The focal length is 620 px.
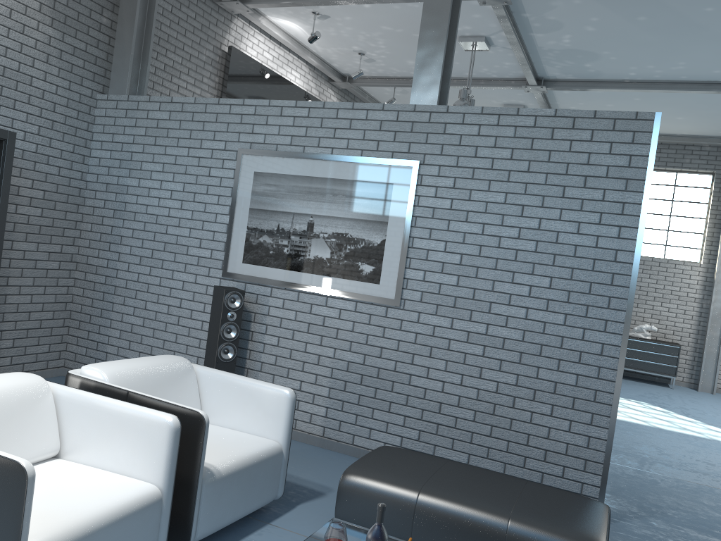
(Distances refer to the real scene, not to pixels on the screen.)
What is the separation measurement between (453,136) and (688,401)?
6549 millimetres

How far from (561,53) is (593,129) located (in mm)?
3761

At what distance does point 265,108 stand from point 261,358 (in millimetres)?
1911

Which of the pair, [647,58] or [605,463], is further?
[647,58]

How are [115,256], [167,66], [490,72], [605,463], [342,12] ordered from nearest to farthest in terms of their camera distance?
1. [605,463]
2. [115,256]
3. [167,66]
4. [342,12]
5. [490,72]

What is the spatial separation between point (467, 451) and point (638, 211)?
6.09ft

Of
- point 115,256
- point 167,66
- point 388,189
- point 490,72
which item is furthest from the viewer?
point 490,72

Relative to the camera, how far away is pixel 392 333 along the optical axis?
4331mm

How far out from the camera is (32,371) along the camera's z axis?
5.26 metres

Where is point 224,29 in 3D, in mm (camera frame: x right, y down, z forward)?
(-1513, -2670, 6933)

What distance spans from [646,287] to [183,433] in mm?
9425

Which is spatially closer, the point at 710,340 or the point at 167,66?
the point at 167,66

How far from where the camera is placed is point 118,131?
211 inches

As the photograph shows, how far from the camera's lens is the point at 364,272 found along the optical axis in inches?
174

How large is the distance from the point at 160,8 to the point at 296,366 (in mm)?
3812

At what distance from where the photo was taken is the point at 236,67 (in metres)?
6.99

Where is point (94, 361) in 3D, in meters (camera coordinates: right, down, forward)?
(-2.30, 0.78, 5.40)

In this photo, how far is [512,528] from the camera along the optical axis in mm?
2821

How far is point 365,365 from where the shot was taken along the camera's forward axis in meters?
4.41

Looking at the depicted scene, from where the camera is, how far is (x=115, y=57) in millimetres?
5444

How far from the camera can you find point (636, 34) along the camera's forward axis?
20.8ft

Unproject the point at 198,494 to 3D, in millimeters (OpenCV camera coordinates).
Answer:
(-702, 970, 2701)

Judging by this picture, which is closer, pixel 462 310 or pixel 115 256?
pixel 462 310
